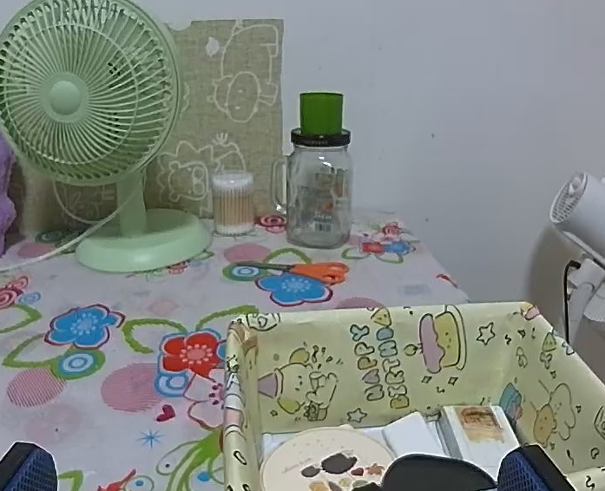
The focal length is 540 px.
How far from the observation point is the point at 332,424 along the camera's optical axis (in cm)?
33.2

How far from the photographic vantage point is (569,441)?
0.842 feet

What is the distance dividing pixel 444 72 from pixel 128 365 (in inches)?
23.71

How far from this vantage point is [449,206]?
83.0 centimetres

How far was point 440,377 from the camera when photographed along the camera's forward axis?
33.1 cm

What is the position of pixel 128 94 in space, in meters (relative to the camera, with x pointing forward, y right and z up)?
(0.488, -0.167, 0.150)

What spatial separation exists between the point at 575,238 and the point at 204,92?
0.572m

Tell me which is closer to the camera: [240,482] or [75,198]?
[240,482]

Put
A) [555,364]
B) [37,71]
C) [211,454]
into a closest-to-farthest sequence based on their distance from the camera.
[555,364] < [211,454] < [37,71]

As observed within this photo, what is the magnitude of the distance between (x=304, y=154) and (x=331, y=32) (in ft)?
0.678

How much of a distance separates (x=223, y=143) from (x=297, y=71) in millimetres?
145

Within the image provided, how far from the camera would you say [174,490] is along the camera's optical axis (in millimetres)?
300

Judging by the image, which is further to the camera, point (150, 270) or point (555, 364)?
point (150, 270)

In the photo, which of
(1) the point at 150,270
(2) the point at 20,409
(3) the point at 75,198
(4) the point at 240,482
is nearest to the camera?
(4) the point at 240,482

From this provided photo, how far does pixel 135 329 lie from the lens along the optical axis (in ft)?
1.575

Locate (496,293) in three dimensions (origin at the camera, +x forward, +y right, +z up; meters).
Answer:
(0.906, 0.346, -0.081)

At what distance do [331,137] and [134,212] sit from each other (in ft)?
0.836

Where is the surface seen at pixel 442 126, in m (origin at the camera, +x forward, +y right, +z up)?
(0.780, 0.212, 0.183)

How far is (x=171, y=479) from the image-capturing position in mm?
310

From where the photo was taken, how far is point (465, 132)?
0.788 meters

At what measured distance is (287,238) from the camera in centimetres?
68.7

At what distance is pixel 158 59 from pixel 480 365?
0.395 m

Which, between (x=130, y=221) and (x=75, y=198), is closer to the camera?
(x=130, y=221)
